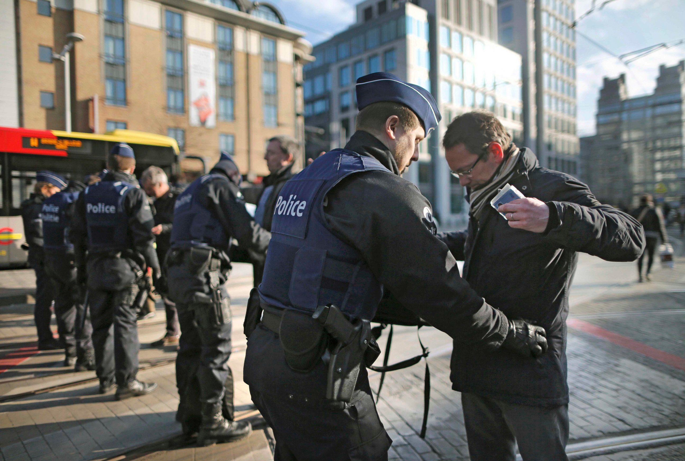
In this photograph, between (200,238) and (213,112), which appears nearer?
(200,238)

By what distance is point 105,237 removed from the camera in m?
3.80

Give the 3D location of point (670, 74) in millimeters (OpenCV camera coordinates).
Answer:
(9257, -4388, 12227)

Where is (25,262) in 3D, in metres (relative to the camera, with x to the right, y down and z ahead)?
(-6.51, 0.65, 8.90)

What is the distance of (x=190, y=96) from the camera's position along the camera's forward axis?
1236 inches

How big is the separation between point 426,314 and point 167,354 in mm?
4318

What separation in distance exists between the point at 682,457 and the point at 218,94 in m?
34.4

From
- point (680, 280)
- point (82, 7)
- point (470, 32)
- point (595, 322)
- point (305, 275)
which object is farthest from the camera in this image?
point (470, 32)

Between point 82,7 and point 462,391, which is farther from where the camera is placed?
point 82,7

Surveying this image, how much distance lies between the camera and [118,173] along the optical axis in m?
4.05

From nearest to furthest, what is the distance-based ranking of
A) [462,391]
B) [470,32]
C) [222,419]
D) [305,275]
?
1. [305,275]
2. [462,391]
3. [222,419]
4. [470,32]

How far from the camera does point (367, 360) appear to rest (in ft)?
4.97

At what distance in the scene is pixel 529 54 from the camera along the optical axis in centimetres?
1469

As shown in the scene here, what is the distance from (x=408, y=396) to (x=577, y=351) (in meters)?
2.27

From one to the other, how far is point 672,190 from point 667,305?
43126mm

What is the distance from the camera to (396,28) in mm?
37375

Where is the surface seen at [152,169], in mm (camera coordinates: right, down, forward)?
(-2084, -665, 4758)

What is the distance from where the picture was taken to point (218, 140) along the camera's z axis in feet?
109

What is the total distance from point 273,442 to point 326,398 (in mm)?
1920

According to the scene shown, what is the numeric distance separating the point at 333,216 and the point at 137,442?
262cm

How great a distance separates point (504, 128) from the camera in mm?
1949

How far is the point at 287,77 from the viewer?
36.3m

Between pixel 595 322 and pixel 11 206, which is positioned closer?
pixel 595 322
